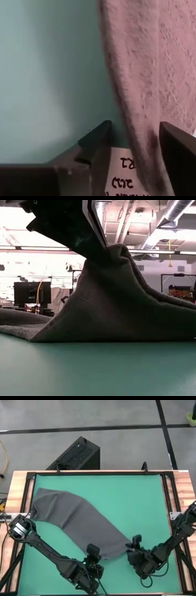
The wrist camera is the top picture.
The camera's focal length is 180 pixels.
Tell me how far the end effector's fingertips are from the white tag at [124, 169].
The fingertips are 24 millimetres from the white tag at [124, 169].
